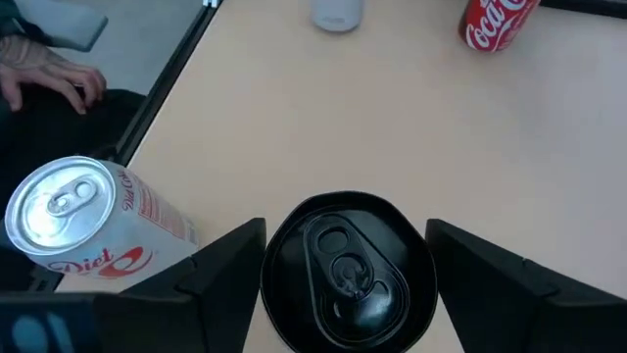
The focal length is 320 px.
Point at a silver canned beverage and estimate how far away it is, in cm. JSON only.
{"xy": [92, 225], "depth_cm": 15.9}
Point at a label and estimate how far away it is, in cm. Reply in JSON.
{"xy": [495, 18], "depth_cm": 33.2}
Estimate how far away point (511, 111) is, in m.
0.341
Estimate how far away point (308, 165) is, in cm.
31.3
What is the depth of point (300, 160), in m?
0.315
